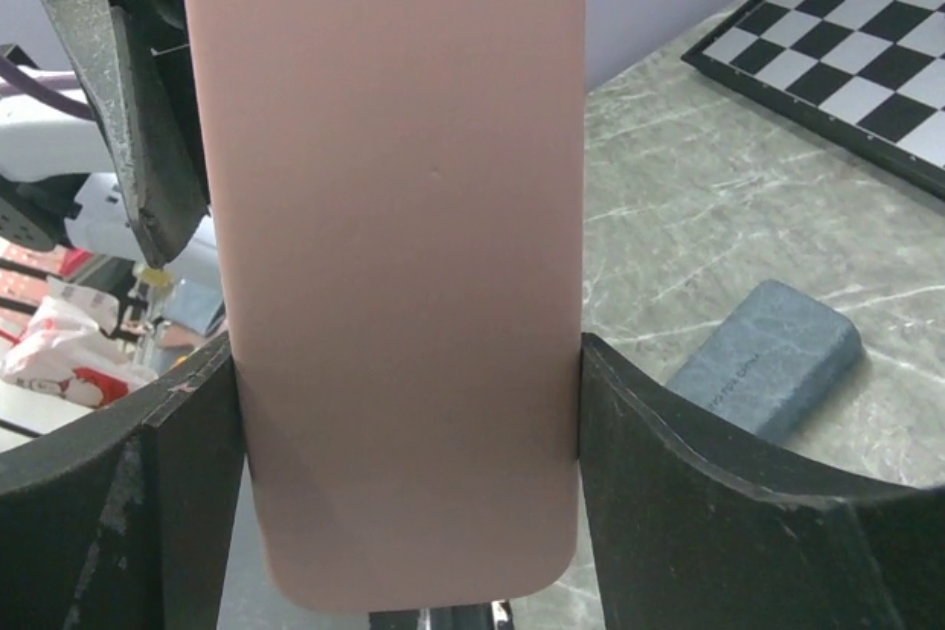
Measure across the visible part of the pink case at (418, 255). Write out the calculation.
True span ≈ 6.6 cm
Endpoints: (221, 255), (579, 255)
Span in pixels = 579 - 221 = 358 px
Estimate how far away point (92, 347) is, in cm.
80.4
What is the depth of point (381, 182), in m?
0.12
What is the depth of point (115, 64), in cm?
17.3
